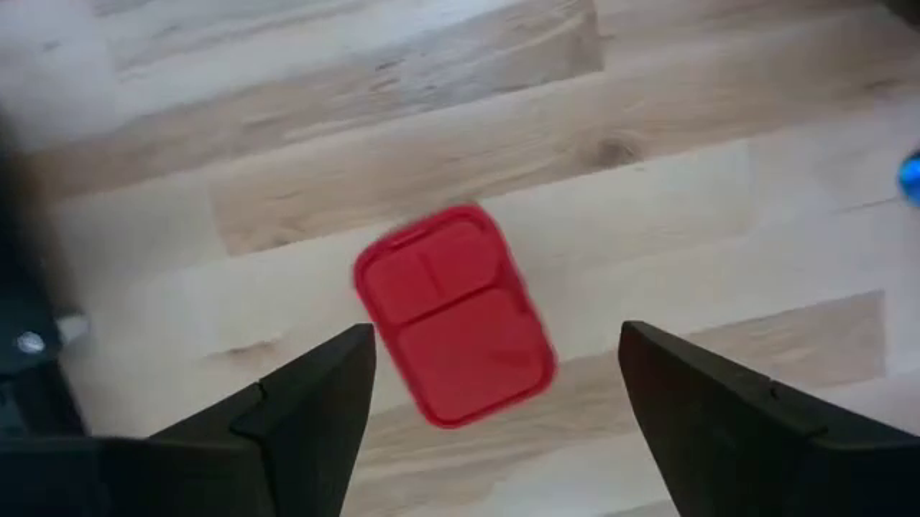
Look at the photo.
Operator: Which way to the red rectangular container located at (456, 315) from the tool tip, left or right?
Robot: left
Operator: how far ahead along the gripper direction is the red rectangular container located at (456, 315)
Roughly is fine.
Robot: 3 cm
